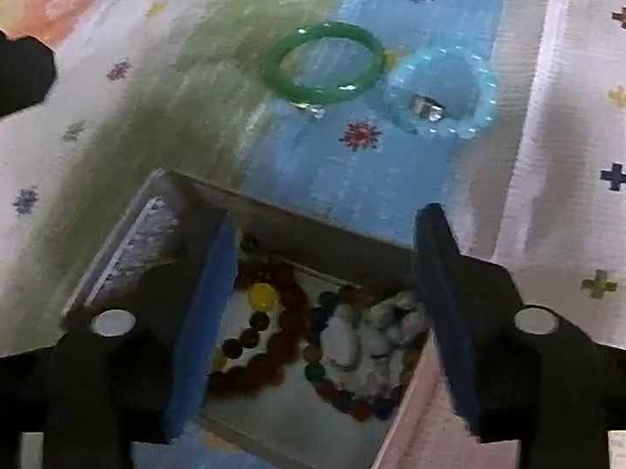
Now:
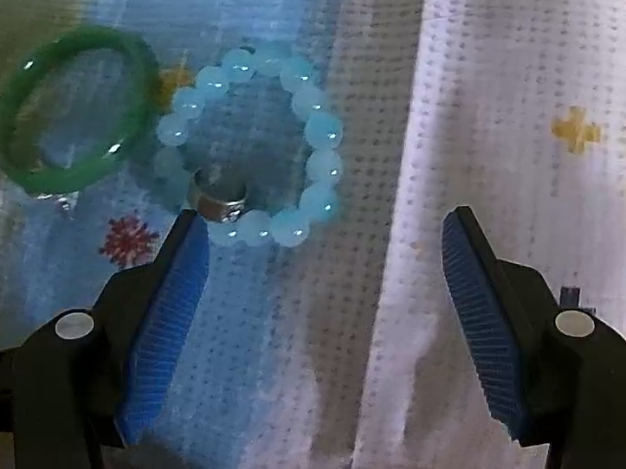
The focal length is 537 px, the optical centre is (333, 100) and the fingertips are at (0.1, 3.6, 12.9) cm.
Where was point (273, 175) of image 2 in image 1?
[458, 101]
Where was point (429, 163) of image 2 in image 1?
[543, 102]
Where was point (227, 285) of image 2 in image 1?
[426, 156]
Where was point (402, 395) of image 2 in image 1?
[525, 219]
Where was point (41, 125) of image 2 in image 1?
[297, 71]
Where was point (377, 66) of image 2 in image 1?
[516, 57]
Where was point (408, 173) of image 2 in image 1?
[532, 105]
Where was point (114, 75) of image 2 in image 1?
[353, 50]
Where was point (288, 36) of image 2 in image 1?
[468, 39]
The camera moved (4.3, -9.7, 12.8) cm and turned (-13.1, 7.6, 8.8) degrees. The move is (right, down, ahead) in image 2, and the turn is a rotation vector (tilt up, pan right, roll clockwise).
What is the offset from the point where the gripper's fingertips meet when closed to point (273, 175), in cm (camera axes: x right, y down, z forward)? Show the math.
Same point in image 1: (458, 101)
Lens distortion: small
With the camera's turn undone = (458, 101) rotated by (13.1, -7.6, -8.8) degrees = (376, -36)
Shift in y = -36 - 175 = -211 px
Pixels from centre = -36 - 100 = -136 px
Depth = (focal length × move down - pixels from centre × move ahead) / shift = (537 × (-9.7) - (-136) × 12.8) / (-211) = (-5208.9 - (-1740.8)) / (-211) = -3468.1 / (-211) = 16.4 cm
Right of the camera = (x - centre x) × depth / focal length = (273 - 333) × 16.4 / 537 = -1.8 cm
Down from the camera = (y - centre y) × depth / focal length = (175 - 100) × 16.4 / 537 = 2.3 cm
From the fingertips = (right, down, depth) - fingertips = (-1.8, 2.3, 16.4) - (0.1, 3.6, 12.9) = (-1.9, -1.3, 3.5) cm
Between the fingers? no
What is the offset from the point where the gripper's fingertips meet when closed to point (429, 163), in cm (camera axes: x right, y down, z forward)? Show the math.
Same point in image 1: (543, 102)
Lens distortion: small
With the camera's turn undone = (543, 102) rotated by (13.1, -7.6, -8.8) degrees = (458, -47)
Shift in y = -47 - 163 = -210 px
Pixels from centre = -47 - 100 = -147 px
Depth = (focal length × move down - pixels from centre × move ahead) / shift = (537 × (-9.7) - (-147) × 12.8) / (-210) = (-5208.9 - (-1881.6)) / (-210) = -3327.3 / (-210) = 15.8 cm
Right of the camera = (x - centre x) × depth / focal length = (429 - 333) × 15.8 / 537 = 2.8 cm
Down from the camera = (y - centre y) × depth / focal length = (163 - 100) × 15.8 / 537 = 1.9 cm
From the fingertips = (right, down, depth) - fingertips = (2.8, 1.9, 15.8) - (0.1, 3.6, 12.9) = (2.7, -1.7, 2.9) cm
Between the fingers? no
